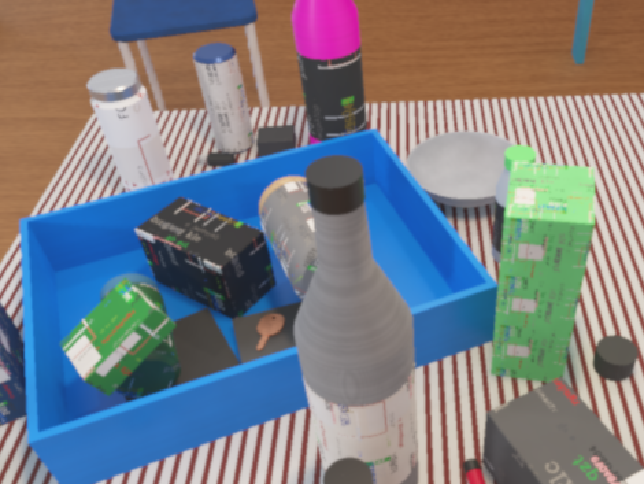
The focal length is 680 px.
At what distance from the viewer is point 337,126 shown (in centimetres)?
85.5

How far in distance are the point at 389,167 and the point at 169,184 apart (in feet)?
0.804

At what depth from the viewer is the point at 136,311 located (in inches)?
22.85

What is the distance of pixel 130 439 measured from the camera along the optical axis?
55.9 cm

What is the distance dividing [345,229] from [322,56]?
19.00 inches

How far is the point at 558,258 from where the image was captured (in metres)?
0.502

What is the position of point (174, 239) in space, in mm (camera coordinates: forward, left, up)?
(694, 144, 2)

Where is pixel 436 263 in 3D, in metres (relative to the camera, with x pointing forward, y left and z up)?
(0.720, -0.123, -0.023)

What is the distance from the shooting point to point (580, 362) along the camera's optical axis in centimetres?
60.8

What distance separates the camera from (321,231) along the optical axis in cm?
36.7

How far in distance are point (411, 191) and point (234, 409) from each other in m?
0.303

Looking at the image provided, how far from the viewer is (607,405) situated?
56.8cm

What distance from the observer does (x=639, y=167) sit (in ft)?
2.720

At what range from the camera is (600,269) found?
699 millimetres

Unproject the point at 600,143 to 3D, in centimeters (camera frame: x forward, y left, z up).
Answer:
(88.0, -37.0, 13.2)
